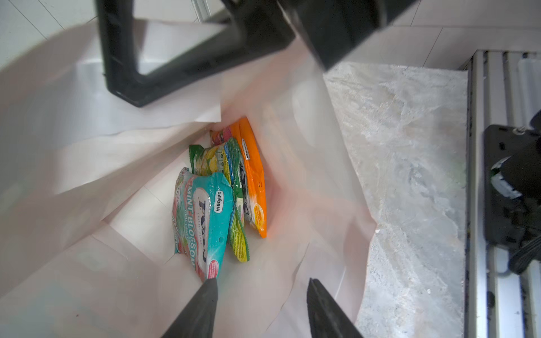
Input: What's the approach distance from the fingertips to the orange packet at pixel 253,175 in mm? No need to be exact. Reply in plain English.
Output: 138 mm forward.
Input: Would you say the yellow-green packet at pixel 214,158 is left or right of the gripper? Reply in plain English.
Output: Left, no doubt.
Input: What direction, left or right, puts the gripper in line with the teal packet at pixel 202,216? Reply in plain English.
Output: The teal packet at pixel 202,216? left.
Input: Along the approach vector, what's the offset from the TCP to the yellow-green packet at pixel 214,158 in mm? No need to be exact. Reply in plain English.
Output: About 162 mm, forward only.
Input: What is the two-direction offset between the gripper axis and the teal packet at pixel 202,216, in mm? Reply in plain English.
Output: It's 66 mm left and 44 mm down.
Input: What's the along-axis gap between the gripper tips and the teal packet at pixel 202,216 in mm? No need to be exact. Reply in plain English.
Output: 114 mm forward.
